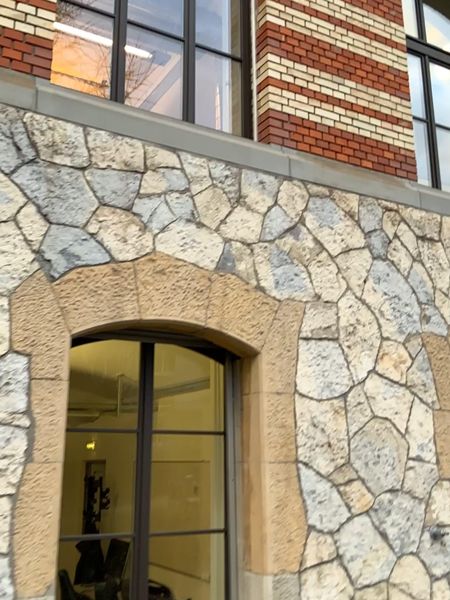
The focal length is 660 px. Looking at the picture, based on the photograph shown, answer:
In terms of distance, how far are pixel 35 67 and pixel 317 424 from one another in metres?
3.01

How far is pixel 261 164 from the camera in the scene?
4.81 m

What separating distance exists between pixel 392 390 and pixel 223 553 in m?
1.69

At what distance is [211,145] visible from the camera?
183 inches

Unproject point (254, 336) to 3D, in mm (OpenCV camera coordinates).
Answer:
(198, 243, 4446)

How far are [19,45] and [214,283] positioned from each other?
6.48ft

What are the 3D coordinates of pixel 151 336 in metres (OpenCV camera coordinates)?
(-0.47, 0.23, 4.26)

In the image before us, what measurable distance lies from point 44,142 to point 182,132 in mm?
1032

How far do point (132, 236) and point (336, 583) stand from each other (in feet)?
8.49

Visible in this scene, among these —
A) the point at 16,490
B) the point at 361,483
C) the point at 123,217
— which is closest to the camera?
the point at 16,490

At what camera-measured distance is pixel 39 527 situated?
138 inches

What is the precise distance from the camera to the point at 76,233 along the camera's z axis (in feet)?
13.1

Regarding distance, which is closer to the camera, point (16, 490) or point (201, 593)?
point (16, 490)

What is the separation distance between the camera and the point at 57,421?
3.68 m

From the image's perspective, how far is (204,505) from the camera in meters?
4.97

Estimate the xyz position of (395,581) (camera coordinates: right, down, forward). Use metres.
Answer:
(1.16, 1.91, 4.65)

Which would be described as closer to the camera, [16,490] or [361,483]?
[16,490]

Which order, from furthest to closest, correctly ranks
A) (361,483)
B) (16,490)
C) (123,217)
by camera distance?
(361,483)
(123,217)
(16,490)

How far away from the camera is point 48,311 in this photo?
377cm

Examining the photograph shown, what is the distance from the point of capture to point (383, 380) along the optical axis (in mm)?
4964

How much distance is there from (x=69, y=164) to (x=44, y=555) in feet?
7.28

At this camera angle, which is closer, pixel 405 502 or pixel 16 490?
pixel 16 490

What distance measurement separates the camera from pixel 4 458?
3.49 meters
